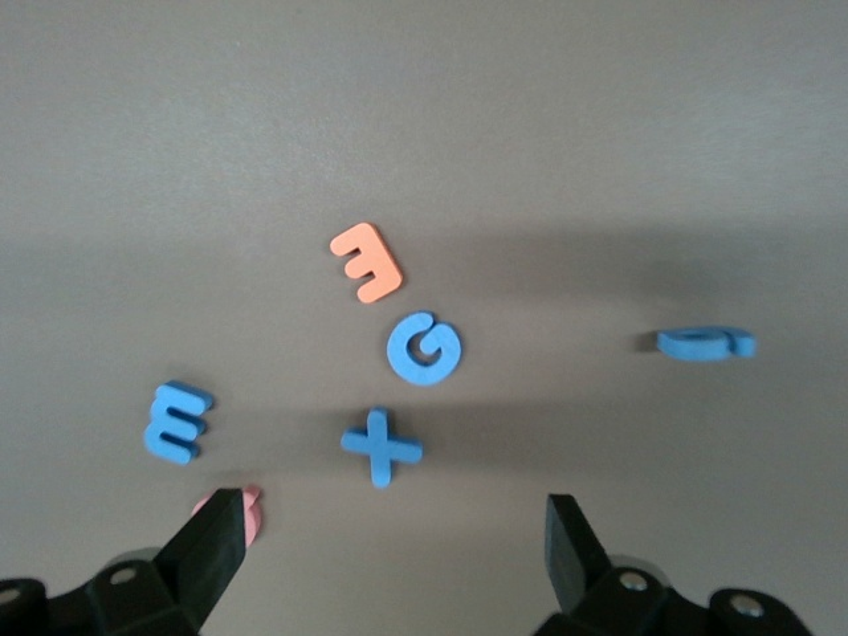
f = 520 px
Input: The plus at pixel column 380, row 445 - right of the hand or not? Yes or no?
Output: no
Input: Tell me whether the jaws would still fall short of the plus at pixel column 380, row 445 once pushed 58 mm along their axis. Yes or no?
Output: yes
